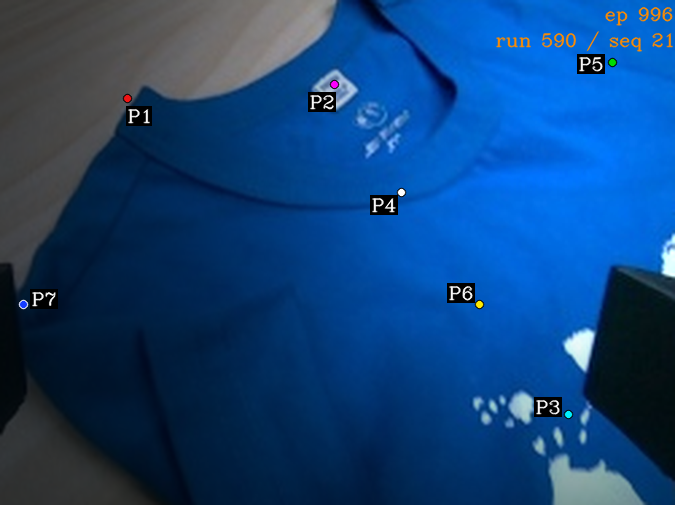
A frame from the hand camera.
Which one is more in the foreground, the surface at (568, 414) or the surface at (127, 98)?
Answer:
The surface at (568, 414) is nearer the lens.
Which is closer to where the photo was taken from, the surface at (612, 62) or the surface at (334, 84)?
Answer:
Should be the surface at (334, 84).
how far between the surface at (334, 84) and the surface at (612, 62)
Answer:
Around 13.0 cm, point to point.
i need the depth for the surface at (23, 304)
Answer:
That's 13.3 cm.
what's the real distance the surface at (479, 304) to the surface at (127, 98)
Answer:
Roughly 12.8 cm in a straight line.
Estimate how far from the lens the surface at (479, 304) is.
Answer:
Its depth is about 17.3 cm.
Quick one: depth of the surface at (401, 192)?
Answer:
Roughly 19.0 cm.
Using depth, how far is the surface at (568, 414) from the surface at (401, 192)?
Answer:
approx 7.8 cm
